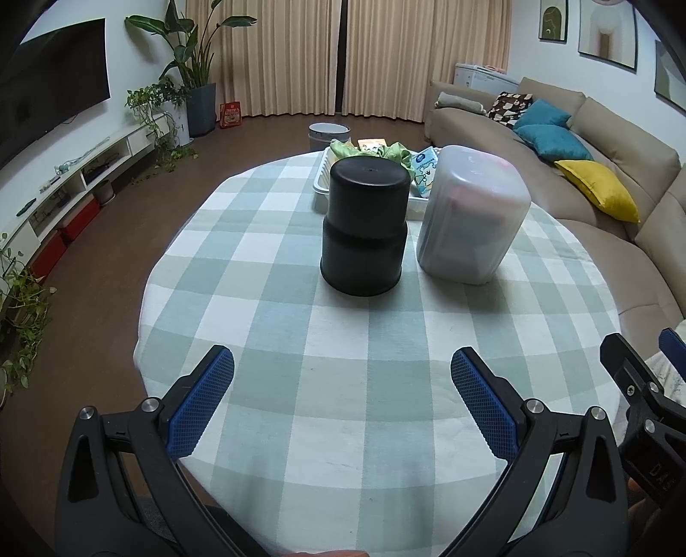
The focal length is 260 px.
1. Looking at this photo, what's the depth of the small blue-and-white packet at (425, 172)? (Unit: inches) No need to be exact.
15 inches
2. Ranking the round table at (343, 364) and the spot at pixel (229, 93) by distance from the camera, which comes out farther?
the spot at pixel (229, 93)
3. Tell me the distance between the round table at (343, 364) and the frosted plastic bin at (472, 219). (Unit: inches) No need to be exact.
7 inches
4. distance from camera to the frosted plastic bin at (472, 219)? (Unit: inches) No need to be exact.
8 inches
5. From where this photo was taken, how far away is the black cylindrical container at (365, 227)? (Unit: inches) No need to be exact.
8 inches
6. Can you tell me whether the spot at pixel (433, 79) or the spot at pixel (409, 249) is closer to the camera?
the spot at pixel (409, 249)
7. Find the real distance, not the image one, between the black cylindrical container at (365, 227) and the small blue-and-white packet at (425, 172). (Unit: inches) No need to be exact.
9 inches
